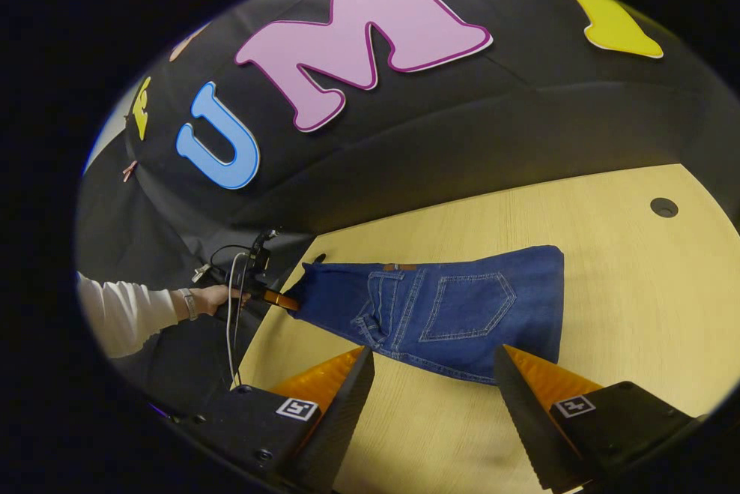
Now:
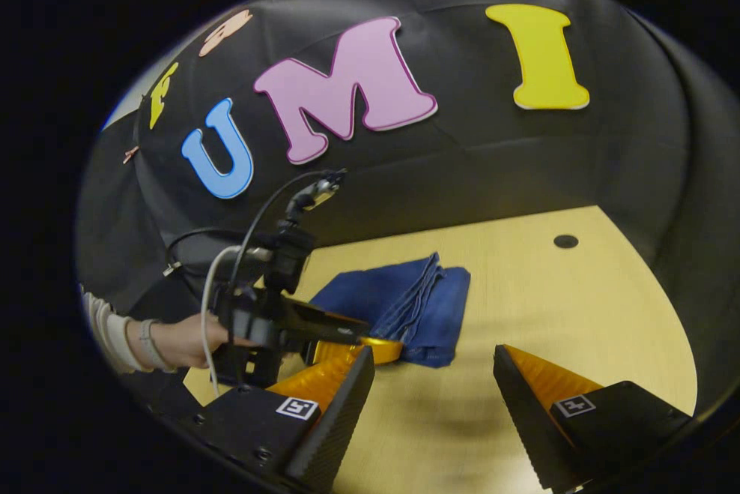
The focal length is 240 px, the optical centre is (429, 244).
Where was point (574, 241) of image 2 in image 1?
[672, 207]
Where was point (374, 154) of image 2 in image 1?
[415, 103]
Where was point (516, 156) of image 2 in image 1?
[599, 101]
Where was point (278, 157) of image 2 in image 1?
[285, 129]
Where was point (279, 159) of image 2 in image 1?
[286, 130]
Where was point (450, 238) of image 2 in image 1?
[519, 202]
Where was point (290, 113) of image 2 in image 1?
[288, 74]
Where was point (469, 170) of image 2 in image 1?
[543, 117]
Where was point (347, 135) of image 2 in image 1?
[370, 83]
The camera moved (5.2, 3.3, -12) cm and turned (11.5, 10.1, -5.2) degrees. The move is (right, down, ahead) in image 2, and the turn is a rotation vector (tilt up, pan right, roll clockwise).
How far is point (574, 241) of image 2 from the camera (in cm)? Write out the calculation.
In image 1: (672, 207)
Lens distortion: too large to triangulate
Estimated depth ≈ 41.7 cm
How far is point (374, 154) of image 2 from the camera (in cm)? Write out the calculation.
In image 1: (415, 103)
Lens distortion: too large to triangulate
Estimated depth ≈ 45.7 cm
